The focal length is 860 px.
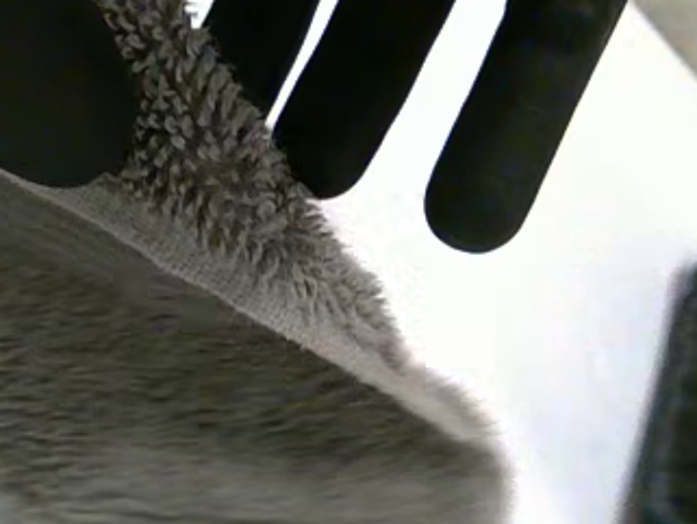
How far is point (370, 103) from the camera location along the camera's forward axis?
0.13 metres

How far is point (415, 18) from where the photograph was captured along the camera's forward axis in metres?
0.13

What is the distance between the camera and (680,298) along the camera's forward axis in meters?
0.38

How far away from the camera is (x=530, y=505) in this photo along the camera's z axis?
9.65 inches

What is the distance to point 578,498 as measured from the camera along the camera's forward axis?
26.1 cm

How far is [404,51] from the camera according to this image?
5.17 inches

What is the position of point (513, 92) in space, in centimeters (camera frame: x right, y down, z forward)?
(2.2, -2.4, 12.2)

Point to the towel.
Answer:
(172, 381)

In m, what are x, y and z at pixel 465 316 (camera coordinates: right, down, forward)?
(0.034, 0.016, 0.269)

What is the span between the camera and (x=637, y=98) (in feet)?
1.60

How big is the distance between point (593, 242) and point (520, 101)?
0.788 ft

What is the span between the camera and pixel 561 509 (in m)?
0.25

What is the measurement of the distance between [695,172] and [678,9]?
16.8cm
